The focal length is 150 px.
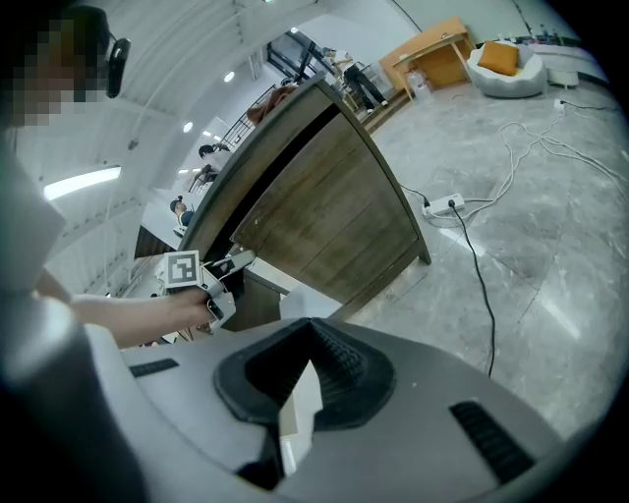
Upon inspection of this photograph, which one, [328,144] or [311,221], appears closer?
[328,144]

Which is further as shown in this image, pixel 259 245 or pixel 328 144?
pixel 259 245

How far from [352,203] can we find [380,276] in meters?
0.310

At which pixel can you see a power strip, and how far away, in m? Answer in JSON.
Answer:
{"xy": [441, 206], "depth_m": 0.600}

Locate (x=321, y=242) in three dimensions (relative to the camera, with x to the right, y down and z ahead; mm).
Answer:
(26, -9, 374)

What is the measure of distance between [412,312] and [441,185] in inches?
29.84

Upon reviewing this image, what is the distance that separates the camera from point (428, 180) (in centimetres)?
78.2

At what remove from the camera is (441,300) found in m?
0.445

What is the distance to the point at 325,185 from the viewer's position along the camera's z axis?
0.996ft

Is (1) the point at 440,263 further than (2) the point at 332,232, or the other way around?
(1) the point at 440,263

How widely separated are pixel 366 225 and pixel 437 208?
568mm

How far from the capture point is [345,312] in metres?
0.568

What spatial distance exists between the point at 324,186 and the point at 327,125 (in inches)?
4.88

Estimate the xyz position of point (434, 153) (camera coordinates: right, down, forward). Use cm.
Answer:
(94.6, -70.8, 83.4)

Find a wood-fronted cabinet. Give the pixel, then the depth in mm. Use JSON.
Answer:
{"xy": [323, 212], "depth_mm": 334}

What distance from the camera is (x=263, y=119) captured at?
21.0 centimetres

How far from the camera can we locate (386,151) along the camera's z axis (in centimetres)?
137.3

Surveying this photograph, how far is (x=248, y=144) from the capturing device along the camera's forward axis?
225mm

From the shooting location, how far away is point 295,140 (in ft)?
0.806
